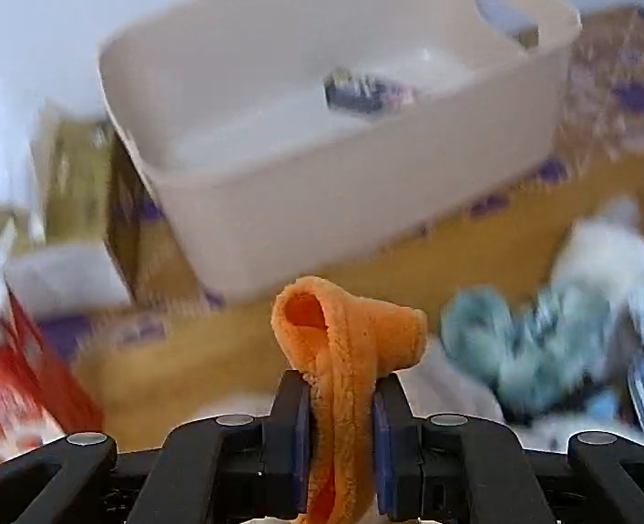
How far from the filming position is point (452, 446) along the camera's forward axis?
10.4 centimetres

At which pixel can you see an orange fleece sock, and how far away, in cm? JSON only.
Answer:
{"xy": [343, 349], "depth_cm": 12.9}

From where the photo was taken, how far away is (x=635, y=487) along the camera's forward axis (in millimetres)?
79

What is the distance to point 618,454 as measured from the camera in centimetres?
8.9

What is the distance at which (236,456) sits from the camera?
10.3cm

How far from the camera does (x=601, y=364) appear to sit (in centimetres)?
33.1

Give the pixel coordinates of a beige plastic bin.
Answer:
(333,105)

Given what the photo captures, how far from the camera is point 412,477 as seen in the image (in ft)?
0.34

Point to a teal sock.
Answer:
(516, 342)

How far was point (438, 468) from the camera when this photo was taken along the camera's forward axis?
10.1 cm

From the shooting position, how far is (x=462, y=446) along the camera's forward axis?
98 millimetres

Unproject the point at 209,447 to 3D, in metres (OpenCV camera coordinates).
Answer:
(-0.016, 0.027, 0.095)

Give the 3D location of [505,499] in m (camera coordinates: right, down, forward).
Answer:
(0.023, 0.030, 0.079)
